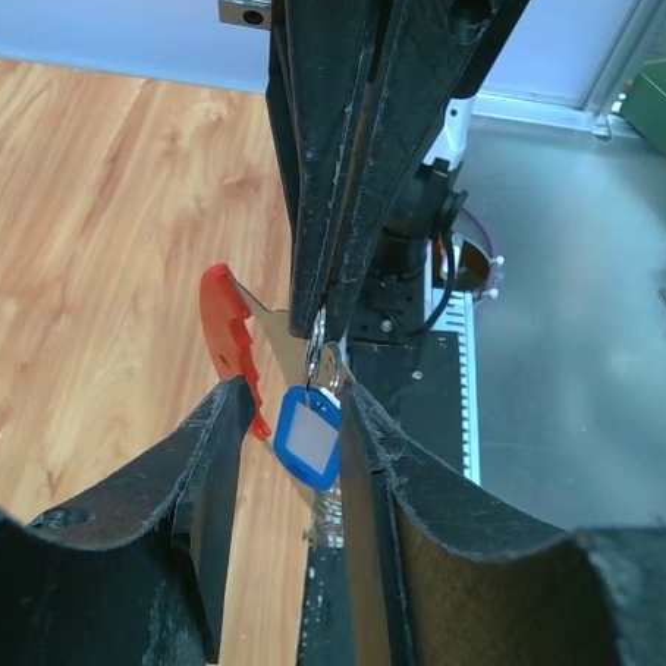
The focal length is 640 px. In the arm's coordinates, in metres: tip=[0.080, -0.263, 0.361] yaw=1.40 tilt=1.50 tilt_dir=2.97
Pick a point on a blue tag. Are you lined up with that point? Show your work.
Blue tag: pixel (307, 430)
Going straight down, the gripper lands at: (285, 434)
Error right in the picture ≈ 0.005 m
Error up in the picture ≈ 0.001 m
Picture right, in the arm's axes = (cos(yaw), sin(yaw)) = (cos(1.40), sin(1.40)) = (0.170, 0.985)
Picture up, in the arm's axes = (-sin(yaw), cos(yaw)) = (-0.985, 0.170)
Move = error right × picture right + error up × picture up = 0.005 × (0.170, 0.985) + 0.001 × (-0.985, 0.170) = (0.000, 0.005) m
Goal = tip + move = (0.080, -0.263) + (0.000, 0.005) = (0.080, -0.258) m
Length of the move = √(0.000² + 0.005²) = 0.005 m
Lined up (within 0.02 m)? 0.005 < 0.02, so yes
